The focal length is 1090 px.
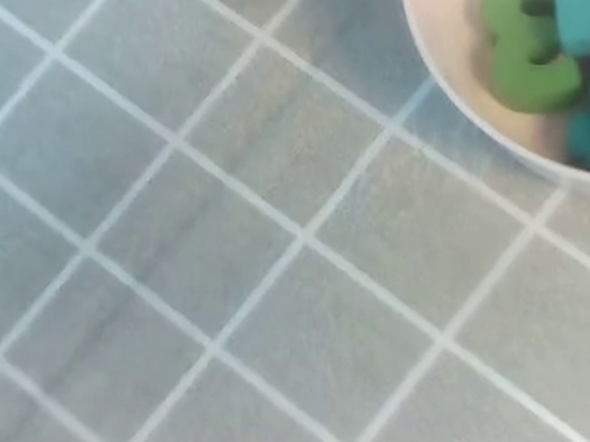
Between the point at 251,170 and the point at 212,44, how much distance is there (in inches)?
1.60

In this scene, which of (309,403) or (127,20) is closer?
(309,403)

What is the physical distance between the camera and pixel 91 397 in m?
0.296

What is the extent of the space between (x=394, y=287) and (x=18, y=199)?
111mm

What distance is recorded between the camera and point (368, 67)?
0.996 feet

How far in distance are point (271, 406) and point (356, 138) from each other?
7.6 cm

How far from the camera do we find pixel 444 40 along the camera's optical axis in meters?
0.275

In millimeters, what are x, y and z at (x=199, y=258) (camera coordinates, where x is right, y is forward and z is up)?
(-26, 299, -10)

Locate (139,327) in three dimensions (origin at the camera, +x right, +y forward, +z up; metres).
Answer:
(-0.042, 0.298, -0.029)

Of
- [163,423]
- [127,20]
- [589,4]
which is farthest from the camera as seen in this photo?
[127,20]

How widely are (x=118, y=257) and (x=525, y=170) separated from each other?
11.4cm

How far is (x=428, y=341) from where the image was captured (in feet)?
0.914

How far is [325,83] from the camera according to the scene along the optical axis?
305mm

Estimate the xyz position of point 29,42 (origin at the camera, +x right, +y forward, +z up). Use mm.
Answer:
(-77, 331, 52)

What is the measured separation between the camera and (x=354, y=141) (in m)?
0.298

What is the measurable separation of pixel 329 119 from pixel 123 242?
0.066 m

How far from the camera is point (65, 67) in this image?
1.069ft

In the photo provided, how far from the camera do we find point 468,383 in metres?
0.273

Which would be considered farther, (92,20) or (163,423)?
(92,20)

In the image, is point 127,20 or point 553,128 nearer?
point 553,128

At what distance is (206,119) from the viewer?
1.019 feet

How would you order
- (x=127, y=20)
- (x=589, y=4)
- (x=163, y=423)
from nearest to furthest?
(x=589, y=4) → (x=163, y=423) → (x=127, y=20)

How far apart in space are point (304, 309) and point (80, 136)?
0.084m
